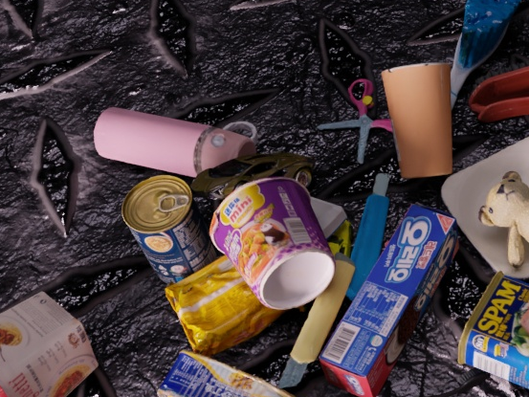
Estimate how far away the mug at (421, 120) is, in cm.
98.4
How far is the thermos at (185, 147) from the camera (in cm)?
107.6
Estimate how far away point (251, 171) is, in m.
0.974
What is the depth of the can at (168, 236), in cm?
96.2
